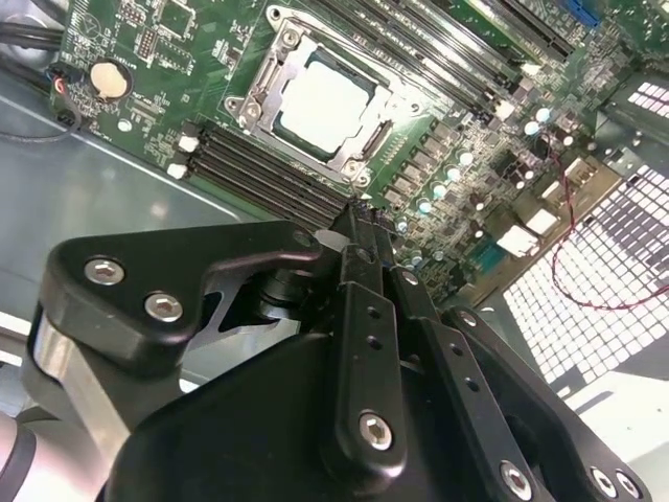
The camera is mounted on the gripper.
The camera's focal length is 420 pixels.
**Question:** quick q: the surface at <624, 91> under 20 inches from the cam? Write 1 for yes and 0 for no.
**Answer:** 1

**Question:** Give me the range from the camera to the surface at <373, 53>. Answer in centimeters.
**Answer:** Looks like 23.0 centimeters.

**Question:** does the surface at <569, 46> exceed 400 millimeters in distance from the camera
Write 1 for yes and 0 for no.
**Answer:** 0

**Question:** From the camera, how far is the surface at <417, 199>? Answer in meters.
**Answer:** 0.281 meters or so.

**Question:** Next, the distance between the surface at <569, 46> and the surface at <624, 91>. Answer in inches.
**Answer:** Estimated: 1.9 inches.

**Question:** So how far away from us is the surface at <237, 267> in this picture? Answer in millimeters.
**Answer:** It's about 91 millimeters away.

